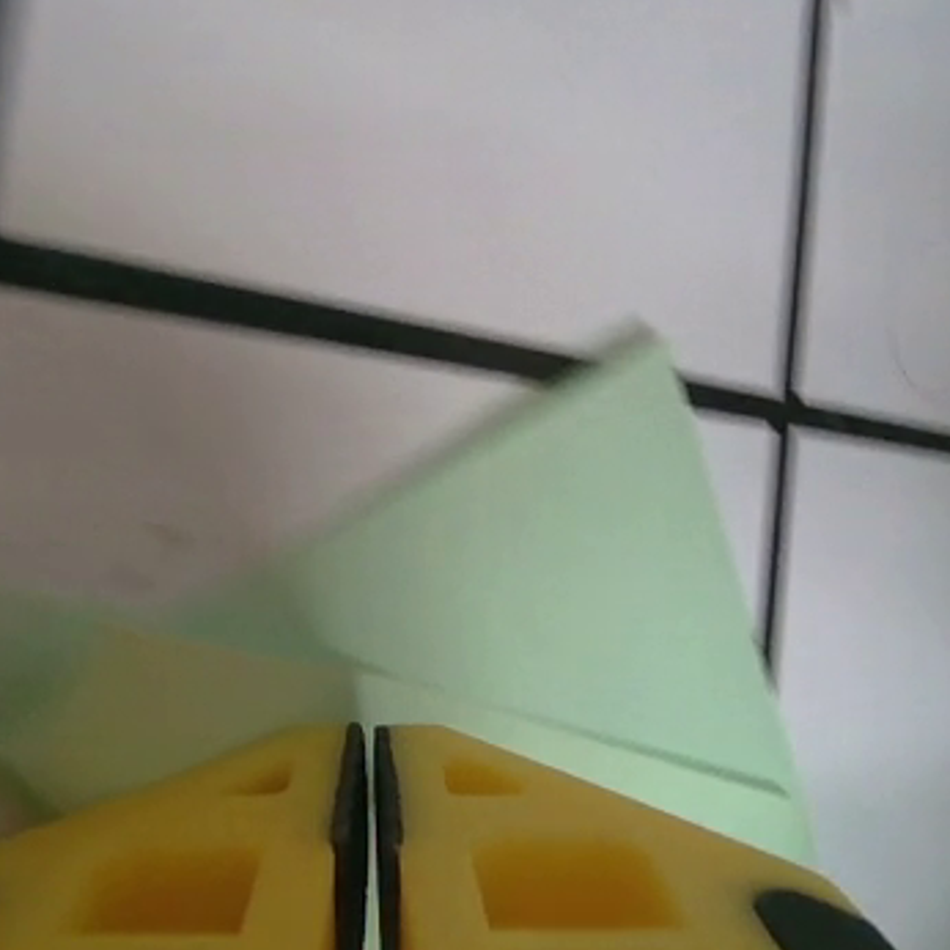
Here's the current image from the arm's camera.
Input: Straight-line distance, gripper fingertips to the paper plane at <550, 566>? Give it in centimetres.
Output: 2.9 cm
